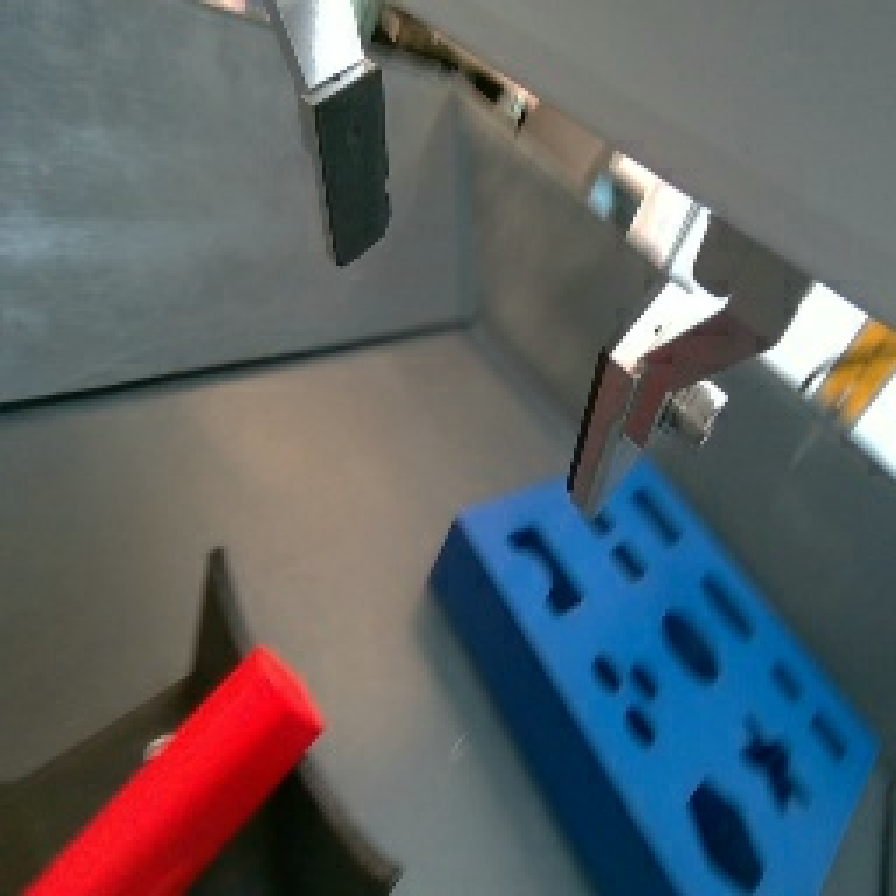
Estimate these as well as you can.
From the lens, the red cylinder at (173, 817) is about 16.0 centimetres away.
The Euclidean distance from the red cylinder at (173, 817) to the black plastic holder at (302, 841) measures 6.8 centimetres.
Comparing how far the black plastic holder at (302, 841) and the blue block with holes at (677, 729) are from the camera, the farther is the blue block with holes.
